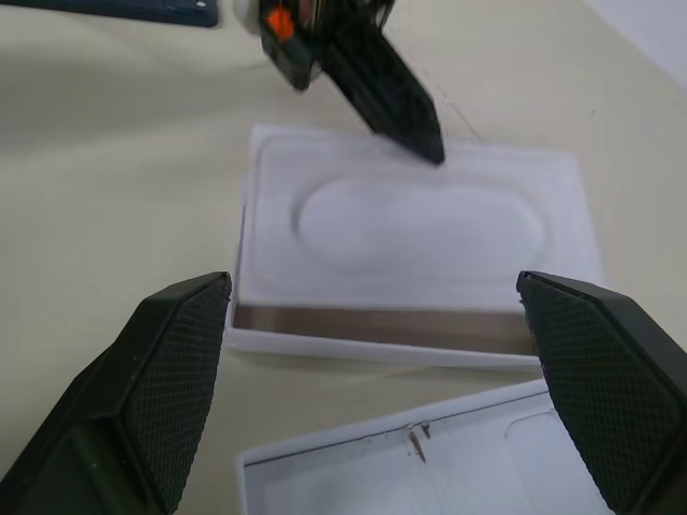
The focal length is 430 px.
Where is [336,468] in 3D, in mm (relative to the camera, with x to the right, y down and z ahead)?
(-1, 85, 170)

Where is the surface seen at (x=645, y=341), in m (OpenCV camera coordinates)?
(0.047, 0.013, 0.064)

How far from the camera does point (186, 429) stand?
0.073m

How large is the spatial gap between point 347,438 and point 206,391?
111mm

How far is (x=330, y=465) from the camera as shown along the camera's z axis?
170 millimetres

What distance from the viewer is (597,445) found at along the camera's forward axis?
0.071 meters

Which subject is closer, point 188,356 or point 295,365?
point 188,356

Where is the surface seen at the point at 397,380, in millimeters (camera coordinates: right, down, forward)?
(28, 58, 198)

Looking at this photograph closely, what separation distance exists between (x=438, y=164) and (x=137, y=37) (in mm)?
251

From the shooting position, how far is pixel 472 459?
0.185 metres

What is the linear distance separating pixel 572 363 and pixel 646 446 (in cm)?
2.0

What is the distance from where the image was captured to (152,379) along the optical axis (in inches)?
2.46

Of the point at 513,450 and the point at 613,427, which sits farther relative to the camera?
the point at 513,450

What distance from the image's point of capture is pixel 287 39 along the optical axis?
0.590 ft

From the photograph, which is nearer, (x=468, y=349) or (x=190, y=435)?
(x=190, y=435)

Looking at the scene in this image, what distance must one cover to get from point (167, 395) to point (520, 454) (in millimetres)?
178

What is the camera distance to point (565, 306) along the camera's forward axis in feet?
0.270

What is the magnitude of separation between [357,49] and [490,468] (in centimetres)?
19.5

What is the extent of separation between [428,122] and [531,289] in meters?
0.124

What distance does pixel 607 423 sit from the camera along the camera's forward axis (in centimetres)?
6.9

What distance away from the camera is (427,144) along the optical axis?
0.202m
